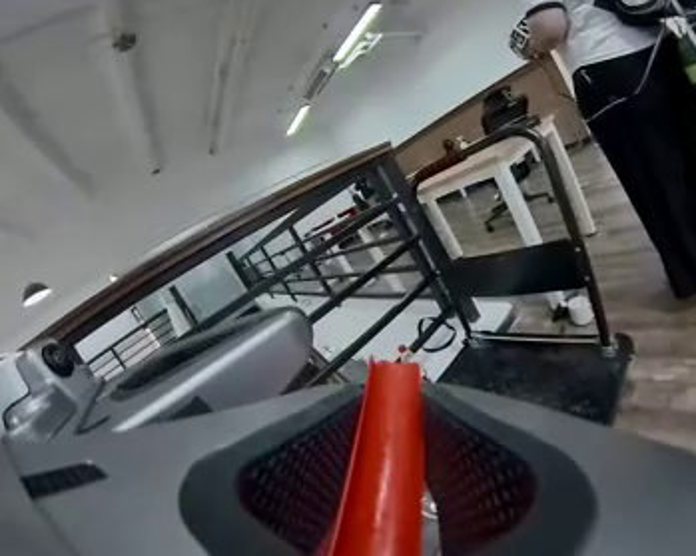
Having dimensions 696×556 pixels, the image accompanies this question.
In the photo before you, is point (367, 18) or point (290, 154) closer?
point (367, 18)

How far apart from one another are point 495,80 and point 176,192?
19.514ft

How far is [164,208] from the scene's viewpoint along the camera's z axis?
17.662 feet

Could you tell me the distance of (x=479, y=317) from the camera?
129.2cm

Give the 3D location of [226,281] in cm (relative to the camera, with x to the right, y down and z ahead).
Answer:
(-265.8, 12.1, 648.6)

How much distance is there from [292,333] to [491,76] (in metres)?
4.69

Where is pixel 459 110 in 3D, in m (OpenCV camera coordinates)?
(1.706, -2.608, 4.008)

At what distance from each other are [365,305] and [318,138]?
5.29m

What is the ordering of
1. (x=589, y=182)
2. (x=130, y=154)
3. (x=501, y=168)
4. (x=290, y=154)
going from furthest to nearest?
1. (x=290, y=154)
2. (x=130, y=154)
3. (x=589, y=182)
4. (x=501, y=168)

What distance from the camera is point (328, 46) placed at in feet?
12.46

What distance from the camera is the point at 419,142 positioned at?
16.396ft

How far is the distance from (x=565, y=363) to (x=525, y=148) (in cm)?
88.1

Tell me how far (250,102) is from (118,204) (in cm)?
312.6

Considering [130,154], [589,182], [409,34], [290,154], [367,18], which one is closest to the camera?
[589,182]

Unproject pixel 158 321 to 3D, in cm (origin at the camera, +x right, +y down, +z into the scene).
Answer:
(-381.1, 94.4, 571.0)

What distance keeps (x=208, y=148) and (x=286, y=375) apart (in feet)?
21.77

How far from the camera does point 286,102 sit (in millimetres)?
5152

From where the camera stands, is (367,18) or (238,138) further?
(238,138)

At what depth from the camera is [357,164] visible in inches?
41.54

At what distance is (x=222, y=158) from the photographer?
5822mm

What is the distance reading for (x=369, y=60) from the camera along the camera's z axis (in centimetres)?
459.8

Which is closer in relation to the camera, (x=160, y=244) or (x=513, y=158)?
(x=513, y=158)

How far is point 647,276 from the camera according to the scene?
87.4 centimetres
